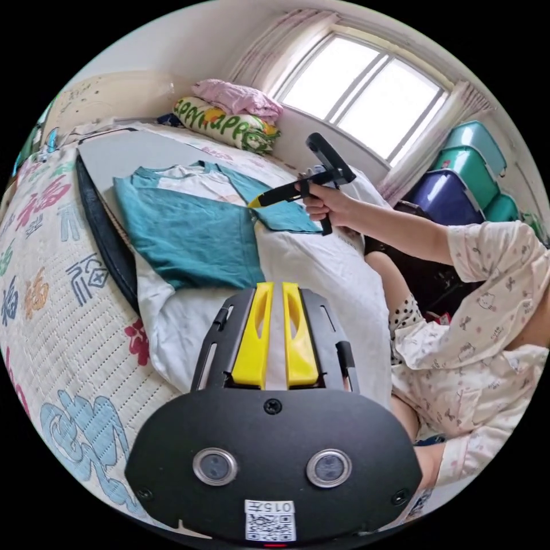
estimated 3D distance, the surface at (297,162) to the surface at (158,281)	2694 mm.
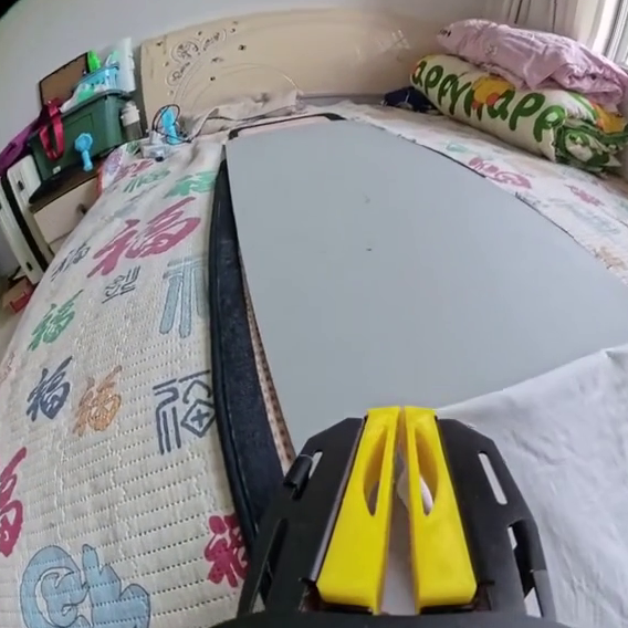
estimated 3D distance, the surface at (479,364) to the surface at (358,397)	161 mm.
